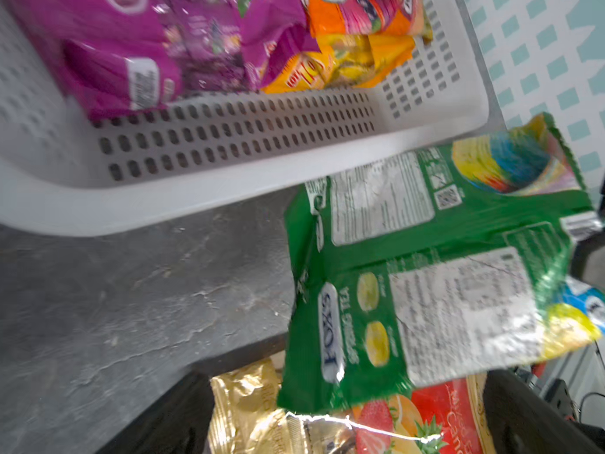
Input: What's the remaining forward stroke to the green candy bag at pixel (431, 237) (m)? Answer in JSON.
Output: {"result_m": 0.072}
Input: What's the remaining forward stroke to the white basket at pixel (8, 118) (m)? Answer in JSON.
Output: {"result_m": 0.047}
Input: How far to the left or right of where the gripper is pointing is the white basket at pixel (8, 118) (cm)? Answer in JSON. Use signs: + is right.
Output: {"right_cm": -12.0}
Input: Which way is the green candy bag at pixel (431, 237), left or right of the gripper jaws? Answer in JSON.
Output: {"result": "right"}
